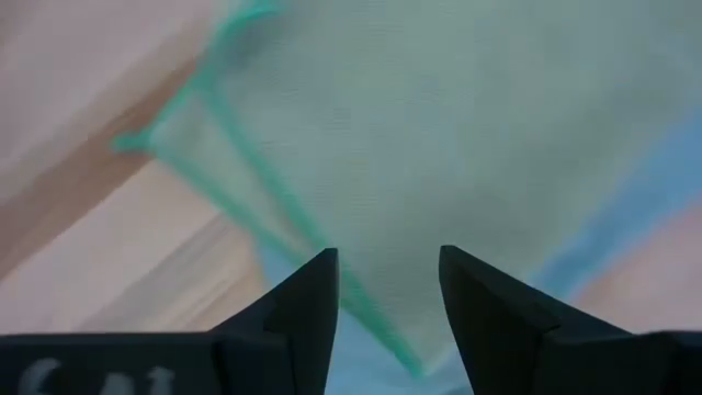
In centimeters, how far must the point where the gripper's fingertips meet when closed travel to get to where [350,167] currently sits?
8.3

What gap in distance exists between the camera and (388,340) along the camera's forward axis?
18.8cm

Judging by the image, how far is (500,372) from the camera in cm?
7.0

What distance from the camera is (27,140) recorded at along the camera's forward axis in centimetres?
18.6

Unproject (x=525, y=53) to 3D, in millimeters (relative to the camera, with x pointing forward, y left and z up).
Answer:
(178, -86, 74)

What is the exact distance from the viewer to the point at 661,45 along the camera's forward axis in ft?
0.578

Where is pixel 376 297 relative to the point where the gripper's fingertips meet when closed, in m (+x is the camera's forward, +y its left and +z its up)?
(0.078, -0.002, -0.032)

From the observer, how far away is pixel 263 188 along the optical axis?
185 mm

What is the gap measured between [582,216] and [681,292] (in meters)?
0.066

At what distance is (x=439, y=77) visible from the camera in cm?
17.9

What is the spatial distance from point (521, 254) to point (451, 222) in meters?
0.040

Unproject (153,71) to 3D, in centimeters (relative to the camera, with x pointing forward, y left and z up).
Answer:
(18.2, 10.4, 6.7)

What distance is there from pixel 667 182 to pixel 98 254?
0.986 feet

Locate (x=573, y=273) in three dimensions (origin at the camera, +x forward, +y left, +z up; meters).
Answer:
(0.184, -0.114, -0.038)

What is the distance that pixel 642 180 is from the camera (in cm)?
18.0

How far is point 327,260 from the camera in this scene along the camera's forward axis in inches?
3.72

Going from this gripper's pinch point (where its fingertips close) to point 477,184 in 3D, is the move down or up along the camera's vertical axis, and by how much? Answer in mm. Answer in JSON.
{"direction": "up", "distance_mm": 27}

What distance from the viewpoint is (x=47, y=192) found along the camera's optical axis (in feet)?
0.615

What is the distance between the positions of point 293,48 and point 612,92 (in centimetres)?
16.3

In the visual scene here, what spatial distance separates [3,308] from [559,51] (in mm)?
324

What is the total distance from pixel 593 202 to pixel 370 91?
128 mm

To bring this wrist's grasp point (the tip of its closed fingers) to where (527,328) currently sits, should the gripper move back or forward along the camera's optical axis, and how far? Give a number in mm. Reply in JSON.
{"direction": "back", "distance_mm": 49}
